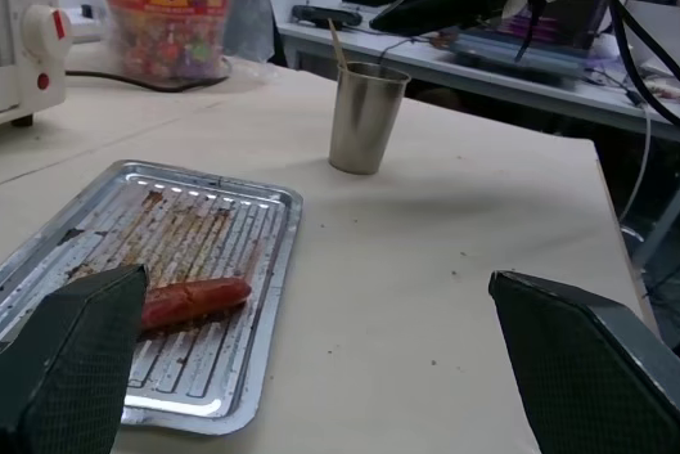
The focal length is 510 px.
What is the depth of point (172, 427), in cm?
18.6
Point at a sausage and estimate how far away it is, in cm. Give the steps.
Pixel: (197, 302)
Edges: (190, 283), (198, 317)
Apparent size = √((198 − 190)² + (317 − 283)²) = 35 px
True size ≈ 1.6 cm
Distance = focal length × true size ÷ apparent size = 510 × 1.6 ÷ 35 = 23.3 cm
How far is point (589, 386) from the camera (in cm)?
7.2
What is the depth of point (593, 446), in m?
0.071
